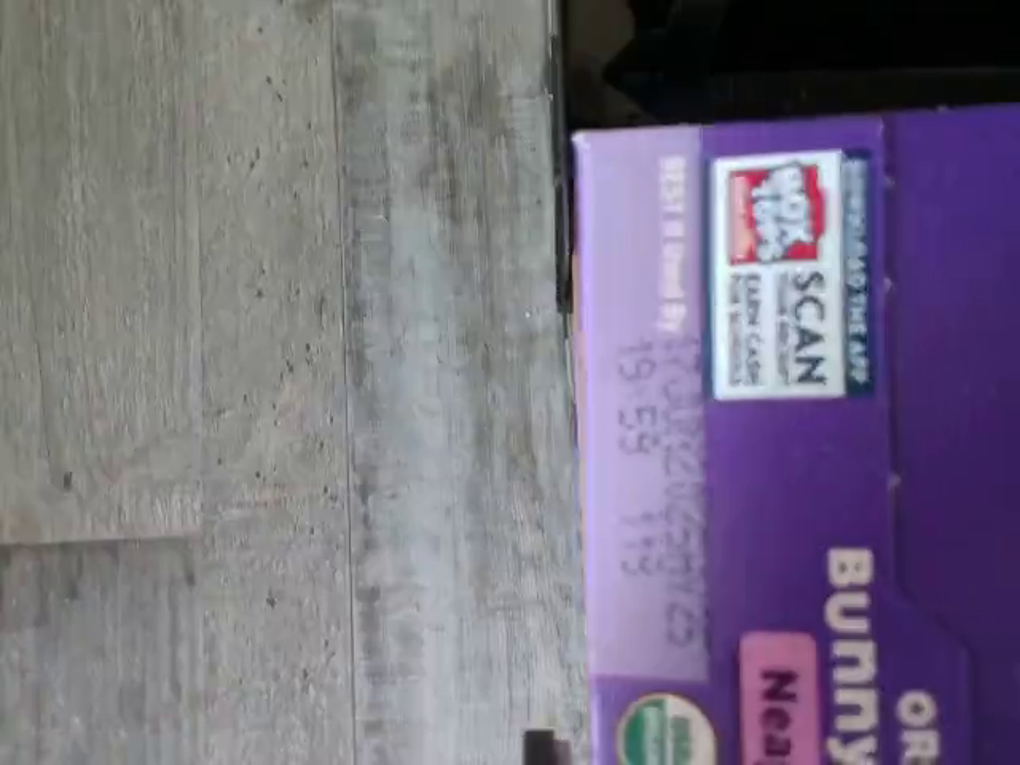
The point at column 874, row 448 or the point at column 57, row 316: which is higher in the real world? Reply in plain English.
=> It's the point at column 874, row 448.
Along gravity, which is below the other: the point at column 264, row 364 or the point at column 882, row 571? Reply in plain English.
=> The point at column 264, row 364 is lower.
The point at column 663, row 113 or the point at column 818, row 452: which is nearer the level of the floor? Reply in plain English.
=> The point at column 663, row 113 is lower.
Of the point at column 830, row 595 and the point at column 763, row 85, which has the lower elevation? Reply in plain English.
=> It's the point at column 763, row 85.
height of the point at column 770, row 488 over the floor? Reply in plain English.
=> Its height is 27.1 cm.
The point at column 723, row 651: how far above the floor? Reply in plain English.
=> It's 26.8 cm up.
